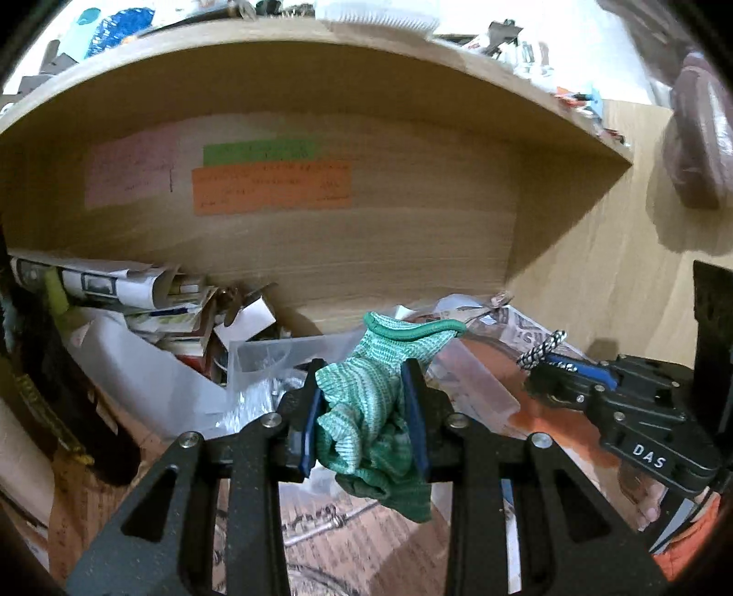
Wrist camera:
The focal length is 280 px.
**Question:** Of point column 552, row 239 and point column 409, row 504, which sits deeper in the scene?
**Answer:** point column 552, row 239

**Question:** How much is the distance from point column 409, row 504 to point column 502, row 346 in millimetres?
**Answer:** about 398 mm

**Question:** What's the distance to point column 373, row 375 from the camera position in millimetres?
**Answer:** about 103 mm

**Question:** Along the viewing direction, how far away is point column 445, row 422 in millimetres?
**Answer:** about 77 mm

**Question:** How far back from the lens is point column 502, row 346 in millimetres?
**Answer:** about 427 mm

**Question:** Between point column 373, row 375 and point column 243, row 401, what's the distance in millimetres?
**Answer:** about 139 mm

**Question:** Guess how far point column 401, row 71 is from the lens. (Unit: millimetres)
**Answer:** about 140 mm

**Question:** i need the depth for point column 243, row 401
(Unit: millimetres)
**Answer:** about 190 mm

